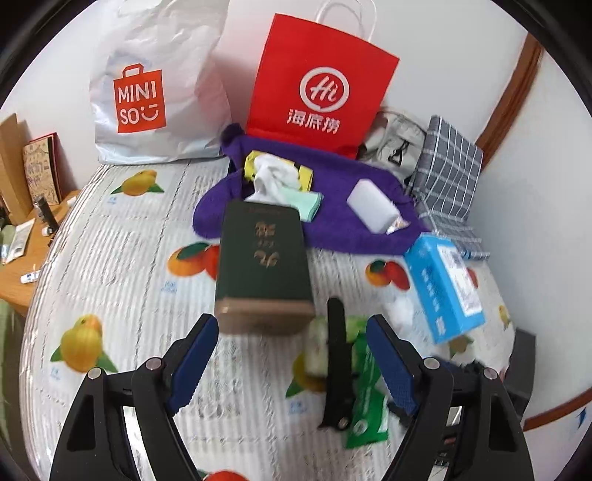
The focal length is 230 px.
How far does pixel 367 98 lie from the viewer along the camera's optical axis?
0.319m

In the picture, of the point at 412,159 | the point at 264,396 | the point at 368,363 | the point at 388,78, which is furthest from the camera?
the point at 412,159

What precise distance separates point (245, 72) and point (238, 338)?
478mm

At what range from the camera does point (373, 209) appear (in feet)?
1.074

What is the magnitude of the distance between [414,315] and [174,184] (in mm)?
398

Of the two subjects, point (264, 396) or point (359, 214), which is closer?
point (264, 396)

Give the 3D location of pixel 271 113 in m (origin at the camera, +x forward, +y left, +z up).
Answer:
(0.337, 0.036, 0.248)

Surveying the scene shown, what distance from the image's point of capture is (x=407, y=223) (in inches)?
14.94

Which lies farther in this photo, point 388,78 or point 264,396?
point 388,78

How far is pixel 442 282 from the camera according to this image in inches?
10.19

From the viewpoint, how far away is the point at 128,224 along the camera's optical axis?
0.235 meters

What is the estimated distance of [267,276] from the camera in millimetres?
180

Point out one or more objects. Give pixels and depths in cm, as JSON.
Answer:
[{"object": "mint cuff", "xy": [303, 202], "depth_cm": 30.7}, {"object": "checked cushion", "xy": [448, 178], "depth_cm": 40.7}, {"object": "white sponge", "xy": [372, 205], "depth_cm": 32.7}, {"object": "purple cloth", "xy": [344, 218], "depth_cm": 34.5}, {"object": "red paper bag", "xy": [318, 85], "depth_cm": 29.6}, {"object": "yellow pouch", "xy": [305, 176], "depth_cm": 34.0}]

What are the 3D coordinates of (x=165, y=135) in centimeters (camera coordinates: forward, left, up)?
(25.9, 18.4, 17.6)

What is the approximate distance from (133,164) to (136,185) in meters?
0.064

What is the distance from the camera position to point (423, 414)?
0.047 meters

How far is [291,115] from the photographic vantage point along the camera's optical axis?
34.1 centimetres

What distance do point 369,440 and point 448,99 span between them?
759 millimetres
